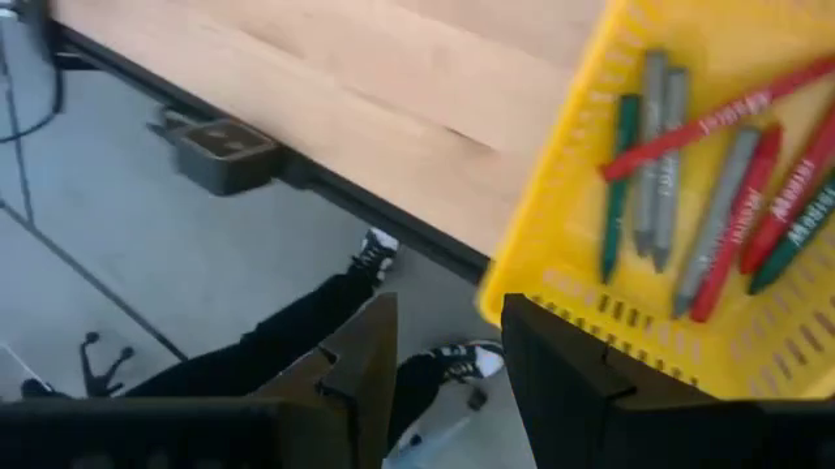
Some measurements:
1. If the image were rotated by four quarter turns, would the crayon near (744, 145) sit on the left or right?
right
2. If x were measured rightward from the left edge, which of the crayon and the image centre would have the higher x, the centre or the object?
the object
